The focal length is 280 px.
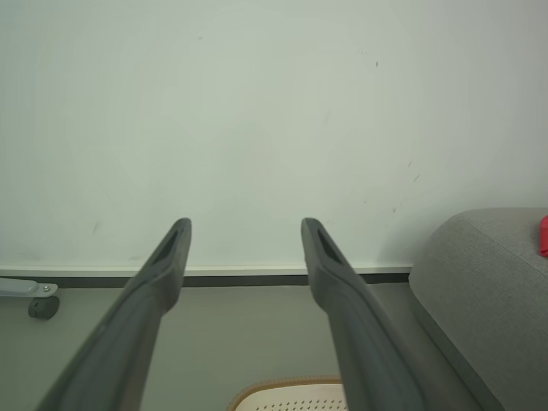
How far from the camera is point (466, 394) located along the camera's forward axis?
583 millimetres

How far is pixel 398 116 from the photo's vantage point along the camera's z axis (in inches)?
25.63

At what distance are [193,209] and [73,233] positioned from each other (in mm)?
295

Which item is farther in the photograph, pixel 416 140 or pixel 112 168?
pixel 416 140

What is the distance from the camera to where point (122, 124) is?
54.1cm

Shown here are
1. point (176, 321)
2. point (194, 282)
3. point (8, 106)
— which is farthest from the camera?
point (194, 282)

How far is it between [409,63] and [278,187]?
37.2 centimetres

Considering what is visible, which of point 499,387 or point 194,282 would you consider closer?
point 499,387

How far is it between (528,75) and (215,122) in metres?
0.715

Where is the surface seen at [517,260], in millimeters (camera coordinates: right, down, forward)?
(426, 97, 508)

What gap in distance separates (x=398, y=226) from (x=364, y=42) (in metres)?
0.467

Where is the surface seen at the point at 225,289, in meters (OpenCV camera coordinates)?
(-0.135, 0.239, 0.775)

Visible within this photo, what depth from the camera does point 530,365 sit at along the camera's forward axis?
1.447ft

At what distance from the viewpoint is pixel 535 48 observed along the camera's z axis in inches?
25.22

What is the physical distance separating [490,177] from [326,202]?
447mm

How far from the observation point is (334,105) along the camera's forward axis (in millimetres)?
613

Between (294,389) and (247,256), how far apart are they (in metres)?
0.372

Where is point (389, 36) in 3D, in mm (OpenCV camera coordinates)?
(226, -332, 573)

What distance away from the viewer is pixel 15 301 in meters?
0.607

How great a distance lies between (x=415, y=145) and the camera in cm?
69.3

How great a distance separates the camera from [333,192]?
2.320 feet

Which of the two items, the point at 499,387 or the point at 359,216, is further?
the point at 359,216

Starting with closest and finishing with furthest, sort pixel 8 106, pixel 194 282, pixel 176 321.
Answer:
1. pixel 8 106
2. pixel 176 321
3. pixel 194 282
